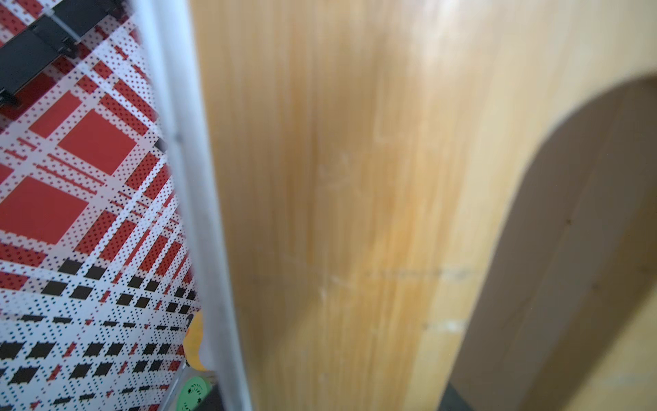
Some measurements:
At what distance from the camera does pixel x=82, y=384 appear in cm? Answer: 40 centimetres
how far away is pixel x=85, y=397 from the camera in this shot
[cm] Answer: 40 centimetres
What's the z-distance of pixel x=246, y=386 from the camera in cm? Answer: 5 centimetres
